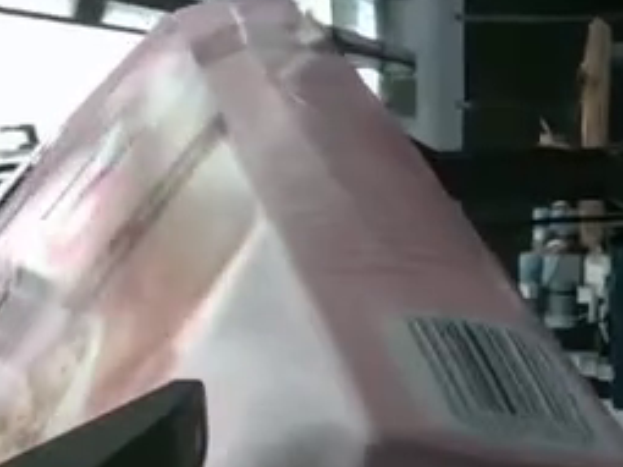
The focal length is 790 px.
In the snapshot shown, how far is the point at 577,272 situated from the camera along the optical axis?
8.918ft

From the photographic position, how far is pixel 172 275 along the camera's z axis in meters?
0.17

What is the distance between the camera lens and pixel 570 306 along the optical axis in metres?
2.75

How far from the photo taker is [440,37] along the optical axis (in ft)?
15.37

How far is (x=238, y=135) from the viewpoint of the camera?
182 millimetres

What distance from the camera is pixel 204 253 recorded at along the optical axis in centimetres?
16.5

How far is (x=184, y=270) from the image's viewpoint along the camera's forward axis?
0.17m

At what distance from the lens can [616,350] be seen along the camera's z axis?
2.49 meters
